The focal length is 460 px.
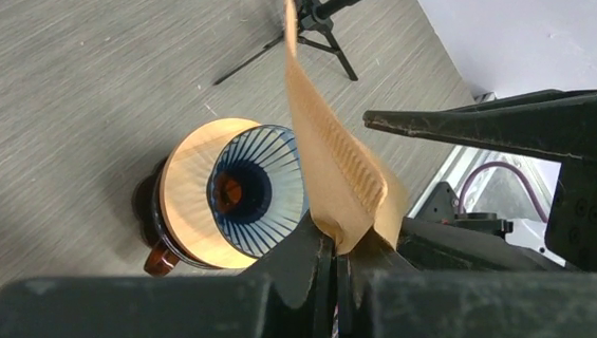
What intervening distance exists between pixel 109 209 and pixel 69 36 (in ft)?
0.501

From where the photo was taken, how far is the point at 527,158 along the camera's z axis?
780mm

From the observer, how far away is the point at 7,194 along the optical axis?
0.373 meters

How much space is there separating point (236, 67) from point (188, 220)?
8.04 inches

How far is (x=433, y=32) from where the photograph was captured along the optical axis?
68.2cm

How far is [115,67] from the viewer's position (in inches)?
16.70

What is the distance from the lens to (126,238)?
0.416 m

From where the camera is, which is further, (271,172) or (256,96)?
(256,96)

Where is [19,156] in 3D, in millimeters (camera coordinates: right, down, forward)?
(-218, -10, 379)

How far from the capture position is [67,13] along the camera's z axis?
1.333 feet

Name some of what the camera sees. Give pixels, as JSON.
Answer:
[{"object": "brown paper coffee filter", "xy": [328, 141]}]

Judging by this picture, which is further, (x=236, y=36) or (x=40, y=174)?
(x=236, y=36)

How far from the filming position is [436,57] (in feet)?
2.229

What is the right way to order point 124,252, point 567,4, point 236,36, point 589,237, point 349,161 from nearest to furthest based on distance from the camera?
point 349,161, point 589,237, point 124,252, point 236,36, point 567,4

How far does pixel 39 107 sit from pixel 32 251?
116 millimetres

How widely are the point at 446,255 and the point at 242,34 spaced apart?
417mm

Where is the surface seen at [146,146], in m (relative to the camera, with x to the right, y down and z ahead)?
(-0.138, -0.021, 0.432)

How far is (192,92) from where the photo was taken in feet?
1.513
